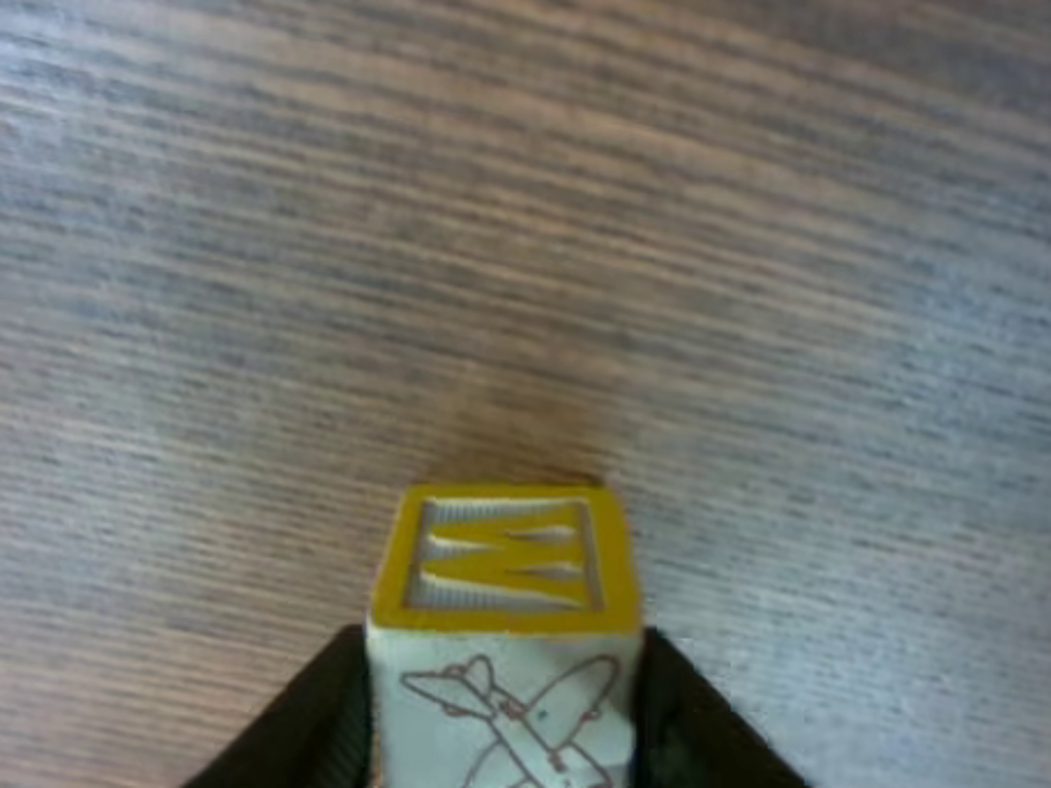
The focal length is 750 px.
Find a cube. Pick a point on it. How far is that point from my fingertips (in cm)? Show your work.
Where the fingertips would meet: pixel (500, 662), depth ≈ 9.5 cm
Cube: pixel (505, 618), depth ≈ 8.0 cm
Forward = object depth − fingertip depth = 8.0 − 9.5 = -1.5 cm
Right of the fingertips ≈ 0.1 cm
Down from the fingertips ≈ -1.0 cm
Straight-line distance = √(forward² + right² + down²) = √((-1.5)² + 0.1² + (-1.0)²) = 1.8 cm
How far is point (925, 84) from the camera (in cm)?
8.4
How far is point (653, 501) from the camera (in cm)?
10.6
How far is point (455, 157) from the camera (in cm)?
8.7
